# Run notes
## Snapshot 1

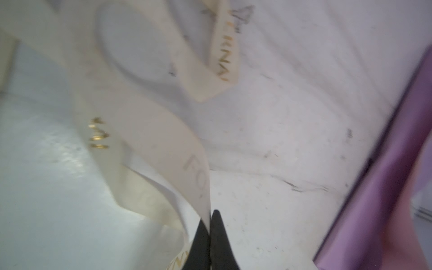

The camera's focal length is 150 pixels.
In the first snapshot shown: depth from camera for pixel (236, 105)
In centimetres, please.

~14.1 cm.

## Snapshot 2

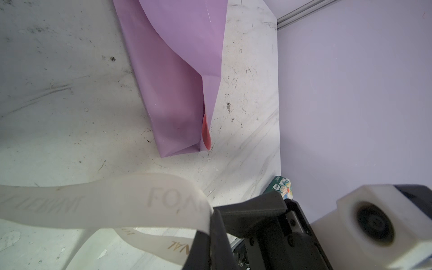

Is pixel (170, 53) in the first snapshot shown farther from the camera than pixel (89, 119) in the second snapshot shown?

No.

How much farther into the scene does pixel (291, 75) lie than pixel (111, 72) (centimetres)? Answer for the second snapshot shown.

~46.5 cm.

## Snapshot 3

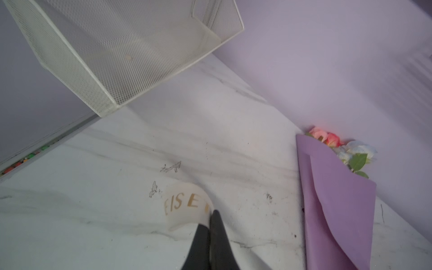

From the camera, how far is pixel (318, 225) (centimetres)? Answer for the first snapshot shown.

~26.3 cm.

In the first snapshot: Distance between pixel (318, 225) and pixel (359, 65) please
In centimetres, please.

~24.4 cm.

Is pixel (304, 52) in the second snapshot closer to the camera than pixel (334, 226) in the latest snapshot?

No.

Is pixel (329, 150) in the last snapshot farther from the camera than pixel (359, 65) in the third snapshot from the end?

Yes.

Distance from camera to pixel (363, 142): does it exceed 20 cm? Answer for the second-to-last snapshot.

Yes.

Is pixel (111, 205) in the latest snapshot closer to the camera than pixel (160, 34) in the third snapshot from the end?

No.

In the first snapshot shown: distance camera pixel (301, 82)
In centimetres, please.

~17.1 cm.

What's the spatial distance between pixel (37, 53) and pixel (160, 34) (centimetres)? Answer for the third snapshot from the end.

~6.6 cm.

